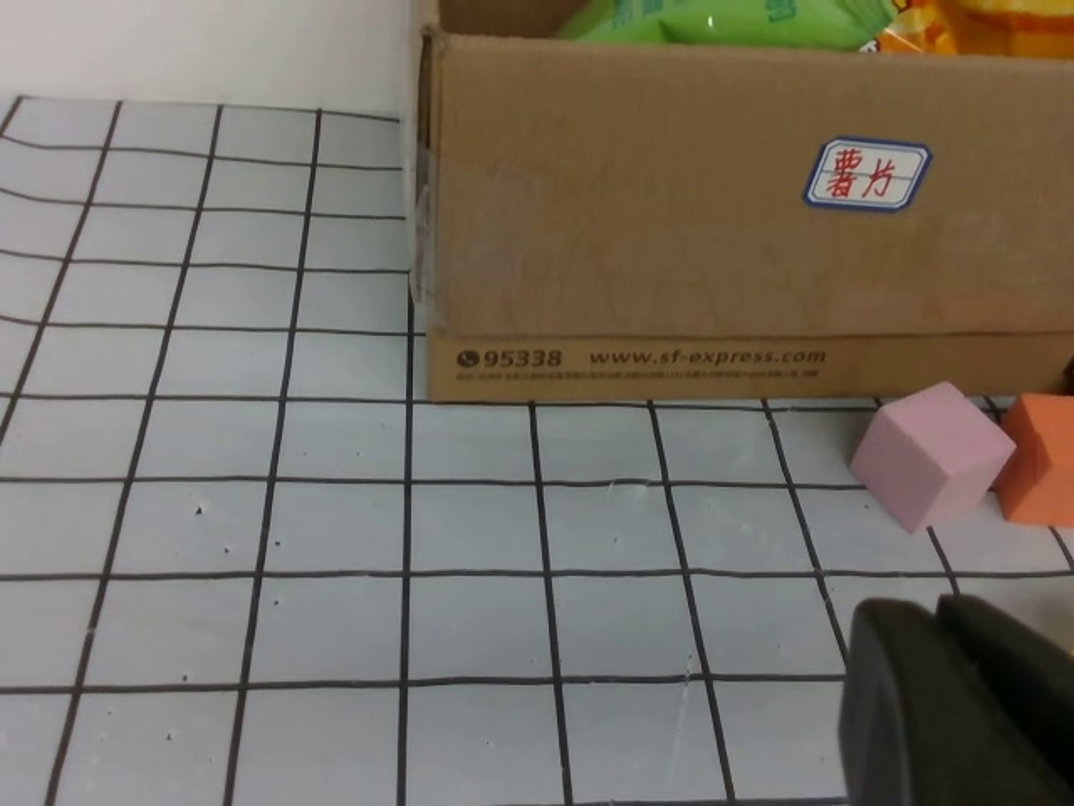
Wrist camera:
| estimated width of the pink foam cube near (930, 457) | 51 mm |
| range to the pink foam cube near (930, 457) | 360 mm |
